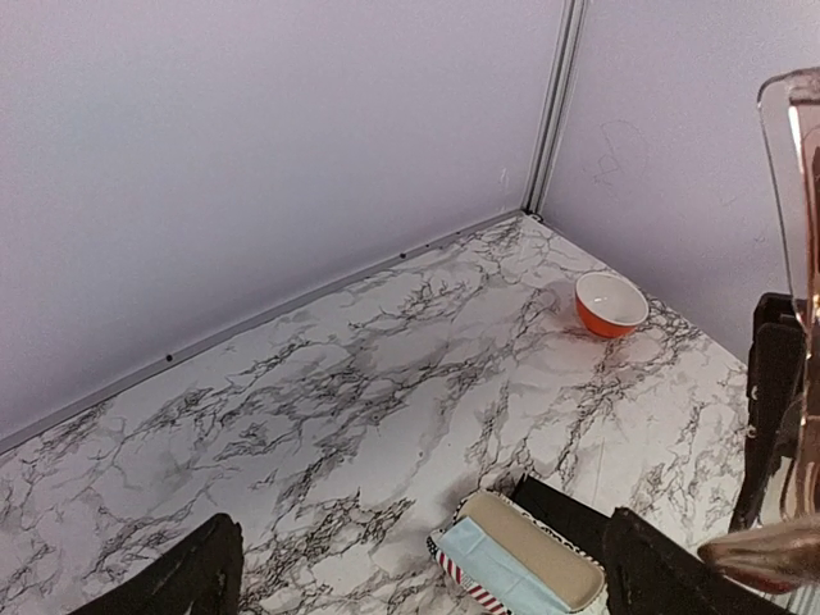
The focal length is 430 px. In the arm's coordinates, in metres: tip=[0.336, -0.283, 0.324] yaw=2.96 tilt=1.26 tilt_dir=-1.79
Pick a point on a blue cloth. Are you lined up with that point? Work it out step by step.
Blue cloth: pixel (479, 556)
Where the gripper would land, going straight down: below the image
Offset right in the image ~ 0.081 m
Offset up in the image ~ 0.079 m
Image right, in the arm's axes = (cos(yaw), sin(yaw)) = (cos(2.96), sin(2.96)) = (-0.984, 0.181)
Image up, in the arm's axes = (-sin(yaw), cos(yaw)) = (-0.181, -0.984)
Move = offset right * image right + offset up * image up = 0.081 * (-0.984, 0.181) + 0.079 * (-0.181, -0.984) = (-0.094, -0.063) m
New position = tip + move = (0.336, -0.283) + (-0.094, -0.063) = (0.242, -0.346) m
Distance to move = sqrt((-0.094)**2 + (-0.063)**2) = 0.113 m
Lined up (within 0.02 m)? 0.113 >= 0.02, so no
